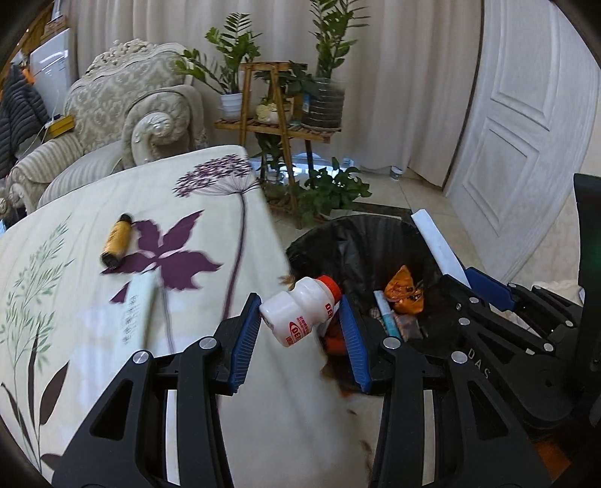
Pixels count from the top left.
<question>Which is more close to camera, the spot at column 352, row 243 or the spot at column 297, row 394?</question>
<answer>the spot at column 297, row 394</answer>
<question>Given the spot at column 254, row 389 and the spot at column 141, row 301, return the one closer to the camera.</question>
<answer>the spot at column 254, row 389</answer>
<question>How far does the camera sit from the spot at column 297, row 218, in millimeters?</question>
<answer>about 1074 mm</answer>
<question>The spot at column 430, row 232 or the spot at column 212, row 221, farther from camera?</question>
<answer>the spot at column 212, row 221</answer>
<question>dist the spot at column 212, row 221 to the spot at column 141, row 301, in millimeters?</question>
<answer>about 108 mm</answer>
